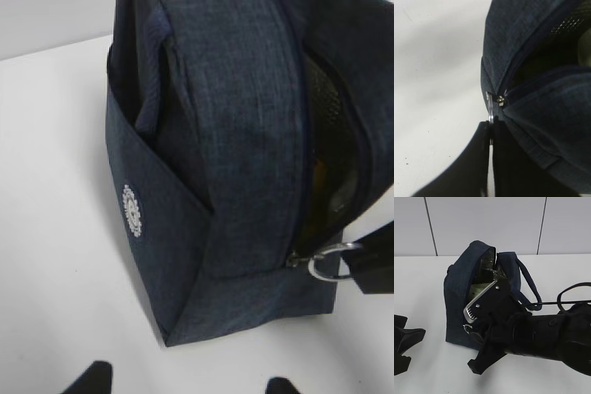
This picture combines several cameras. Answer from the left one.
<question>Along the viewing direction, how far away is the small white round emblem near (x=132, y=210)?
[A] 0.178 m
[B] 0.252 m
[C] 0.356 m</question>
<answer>B</answer>
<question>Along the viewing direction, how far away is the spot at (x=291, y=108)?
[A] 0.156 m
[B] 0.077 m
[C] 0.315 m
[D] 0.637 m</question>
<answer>A</answer>
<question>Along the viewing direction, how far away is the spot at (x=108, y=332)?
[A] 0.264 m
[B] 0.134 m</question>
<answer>A</answer>
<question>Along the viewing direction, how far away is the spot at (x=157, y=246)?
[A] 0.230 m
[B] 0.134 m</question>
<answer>A</answer>
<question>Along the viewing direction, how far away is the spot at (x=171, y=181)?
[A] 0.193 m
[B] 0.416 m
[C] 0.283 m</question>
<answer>A</answer>
